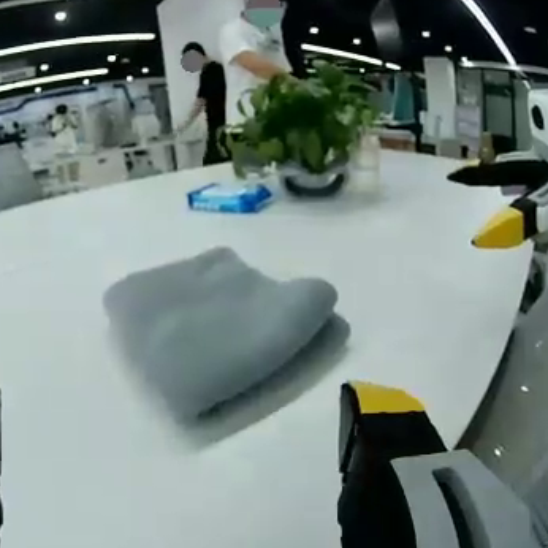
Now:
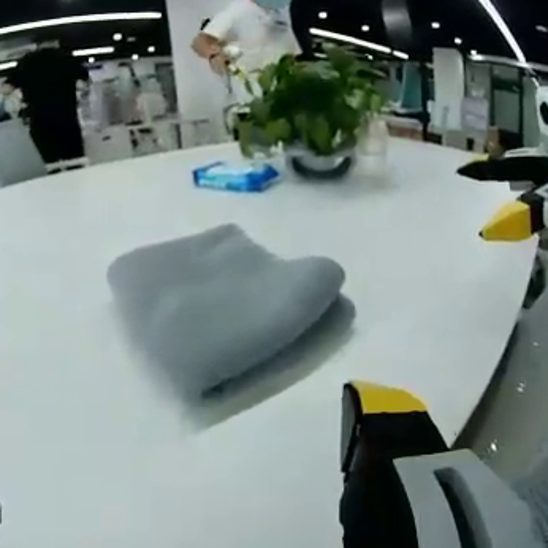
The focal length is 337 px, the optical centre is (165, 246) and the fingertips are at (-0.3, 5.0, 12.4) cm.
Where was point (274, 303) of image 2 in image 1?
[267, 325]
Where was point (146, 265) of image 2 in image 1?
[141, 290]
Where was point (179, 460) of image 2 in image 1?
[177, 478]
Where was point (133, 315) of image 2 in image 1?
[129, 340]
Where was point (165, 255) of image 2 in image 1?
[159, 280]
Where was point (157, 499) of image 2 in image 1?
[156, 517]
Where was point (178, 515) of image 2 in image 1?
[176, 532]
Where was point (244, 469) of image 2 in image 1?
[241, 487]
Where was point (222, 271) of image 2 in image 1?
[216, 294]
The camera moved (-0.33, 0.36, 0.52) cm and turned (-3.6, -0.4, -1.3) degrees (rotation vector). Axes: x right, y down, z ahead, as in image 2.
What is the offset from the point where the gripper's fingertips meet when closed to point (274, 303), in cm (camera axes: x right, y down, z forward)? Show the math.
In image 1: (267, 325)
Lens distortion: small
With the camera's turn undone = (267, 325) rotated by (3.6, 0.4, 1.3) degrees = (267, 305)
Parallax in x = 267 − 274 = -7 px, too small to triangulate
Depth ≈ 25.1 cm
Right of the camera ≈ 8.5 cm
Down from the camera ≈ 4.5 cm
From the fingertips = (right, down, depth) − fingertips = (8.5, 4.5, 25.1) − (-0.3, 5.0, 12.4) = (8.8, -0.5, 12.7) cm
Between the fingers? no
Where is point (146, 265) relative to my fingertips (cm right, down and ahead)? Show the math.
In image 1: (141, 290)
Lens distortion: small
With the camera's turn undone = (141, 290) rotated by (3.6, 0.4, 1.3) degrees = (143, 268)
Parallax in x = 143 − 146 = -3 px, too small to triangulate
Depth ≈ 32.4 cm
Right of the camera = (x − centre x) × depth ÷ focal length = (146 − 165) × 32.4 ÷ 337 = -1.8 cm
Down from the camera = (y − centre y) × depth ÷ focal length = (265 − 246) × 32.4 ÷ 337 = 1.8 cm
From the fingertips = (right, down, depth) − fingertips = (-1.8, 1.8, 32.4) − (-0.3, 5.0, 12.4) = (-1.5, -3.2, 20.0) cm
Between the fingers? no
